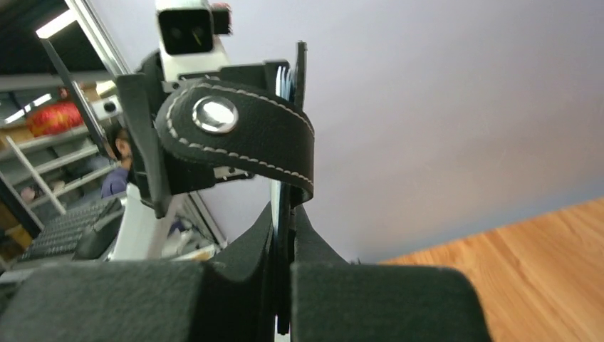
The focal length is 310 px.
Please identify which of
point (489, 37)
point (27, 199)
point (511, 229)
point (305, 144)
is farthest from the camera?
point (27, 199)

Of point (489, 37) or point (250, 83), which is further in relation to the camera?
point (489, 37)

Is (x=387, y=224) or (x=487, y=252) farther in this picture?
(x=387, y=224)

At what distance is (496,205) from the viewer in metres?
0.663

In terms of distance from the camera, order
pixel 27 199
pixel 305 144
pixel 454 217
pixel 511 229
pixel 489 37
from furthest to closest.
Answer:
pixel 27 199 → pixel 454 217 → pixel 511 229 → pixel 489 37 → pixel 305 144

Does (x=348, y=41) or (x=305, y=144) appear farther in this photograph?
(x=348, y=41)

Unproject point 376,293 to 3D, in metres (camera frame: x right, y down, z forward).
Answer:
(0.008, 0.013, 0.032)

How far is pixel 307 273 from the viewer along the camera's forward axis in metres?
0.033

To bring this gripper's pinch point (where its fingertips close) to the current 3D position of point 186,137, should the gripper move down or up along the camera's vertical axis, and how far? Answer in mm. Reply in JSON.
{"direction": "up", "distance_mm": 29}

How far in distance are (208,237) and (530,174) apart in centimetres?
73.2

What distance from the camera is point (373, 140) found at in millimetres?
654

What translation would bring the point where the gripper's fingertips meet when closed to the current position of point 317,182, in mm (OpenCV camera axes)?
(47, 10, 552)

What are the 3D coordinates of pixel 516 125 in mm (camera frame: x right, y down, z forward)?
(434, -89, 608)

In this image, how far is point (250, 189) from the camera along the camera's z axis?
0.724m

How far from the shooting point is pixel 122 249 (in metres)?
0.406

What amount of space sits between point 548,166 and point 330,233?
18.89 inches

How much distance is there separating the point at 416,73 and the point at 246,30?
0.349 m

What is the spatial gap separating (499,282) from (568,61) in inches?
16.74

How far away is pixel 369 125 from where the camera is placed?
646mm

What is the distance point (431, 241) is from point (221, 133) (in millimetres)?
724

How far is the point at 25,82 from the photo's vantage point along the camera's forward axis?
3.761m

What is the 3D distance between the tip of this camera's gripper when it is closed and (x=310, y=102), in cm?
52.2

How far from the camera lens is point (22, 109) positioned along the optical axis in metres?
3.746

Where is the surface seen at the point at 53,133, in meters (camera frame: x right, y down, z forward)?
(-2.990, -0.435, 3.695)

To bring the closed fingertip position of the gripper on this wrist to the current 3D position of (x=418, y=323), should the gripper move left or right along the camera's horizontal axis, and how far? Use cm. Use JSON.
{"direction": "right", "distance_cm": 1.8}

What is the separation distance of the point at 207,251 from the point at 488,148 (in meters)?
0.807

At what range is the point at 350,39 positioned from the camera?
59.6cm
